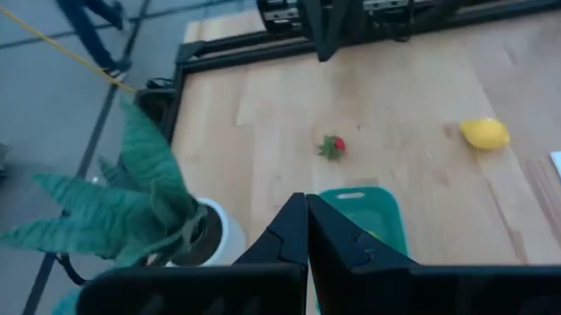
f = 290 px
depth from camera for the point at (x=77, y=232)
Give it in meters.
0.249

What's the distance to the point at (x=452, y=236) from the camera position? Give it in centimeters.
35.7

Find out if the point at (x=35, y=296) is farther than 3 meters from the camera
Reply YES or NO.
NO

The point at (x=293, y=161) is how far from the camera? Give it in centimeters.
45.7

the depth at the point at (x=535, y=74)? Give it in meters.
0.441

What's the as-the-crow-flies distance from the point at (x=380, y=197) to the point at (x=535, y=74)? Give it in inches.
13.2

